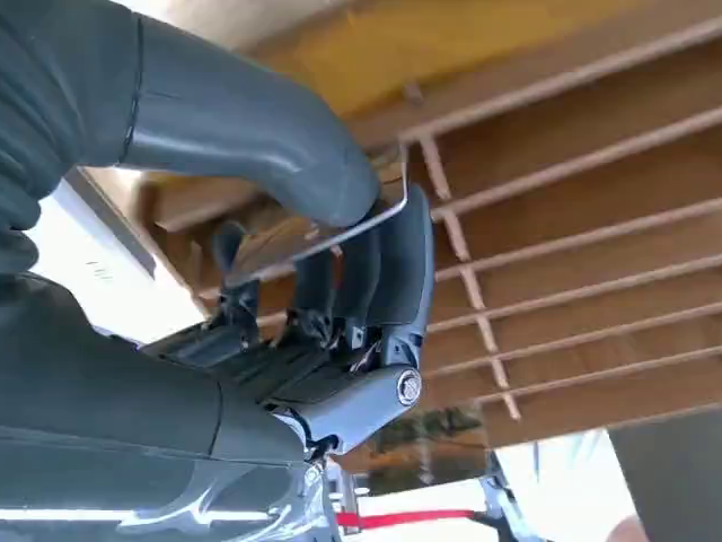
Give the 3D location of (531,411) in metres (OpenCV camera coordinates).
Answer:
(0.087, 0.071, 0.244)

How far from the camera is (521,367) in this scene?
223mm

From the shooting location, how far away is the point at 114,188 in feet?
0.812

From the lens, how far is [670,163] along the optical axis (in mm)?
163

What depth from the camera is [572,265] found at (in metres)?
0.183

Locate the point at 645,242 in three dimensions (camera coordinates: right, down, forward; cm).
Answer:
(10.6, -1.1, 17.8)

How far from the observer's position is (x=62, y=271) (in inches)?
10.04

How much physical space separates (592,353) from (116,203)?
0.247 meters

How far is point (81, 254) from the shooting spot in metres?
0.246

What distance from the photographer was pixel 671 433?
0.294 m

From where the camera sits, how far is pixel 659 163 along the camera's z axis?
0.164m

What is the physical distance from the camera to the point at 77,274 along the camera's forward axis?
0.852ft

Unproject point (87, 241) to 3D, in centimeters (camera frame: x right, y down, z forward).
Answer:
(-13.3, -1.4, 24.0)
